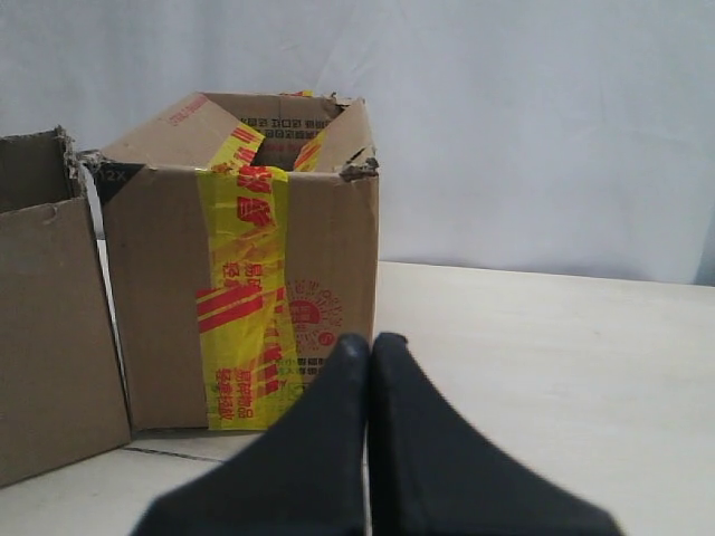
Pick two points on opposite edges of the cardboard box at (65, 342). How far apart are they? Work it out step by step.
Real size ≈ 22.5 cm
Opposite edges: (65, 133), (65, 465)
Size in the image = 465 − 133 = 332 px
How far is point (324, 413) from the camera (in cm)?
8.2
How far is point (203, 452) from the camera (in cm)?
37.5
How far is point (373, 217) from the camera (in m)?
0.333
